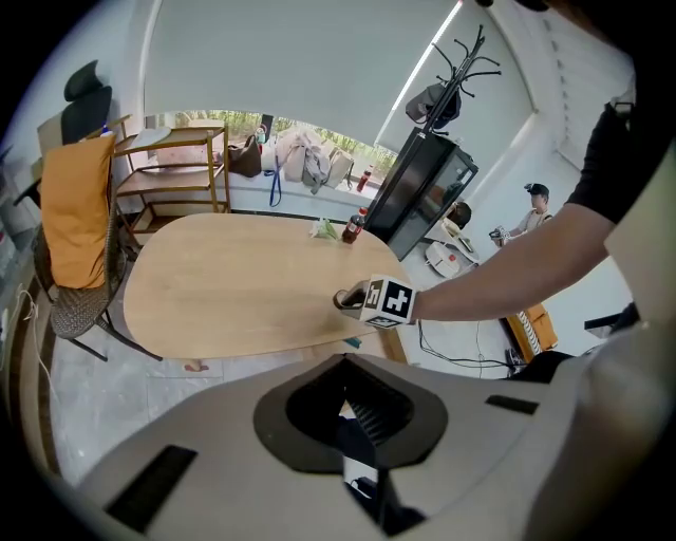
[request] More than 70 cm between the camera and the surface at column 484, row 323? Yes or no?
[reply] yes
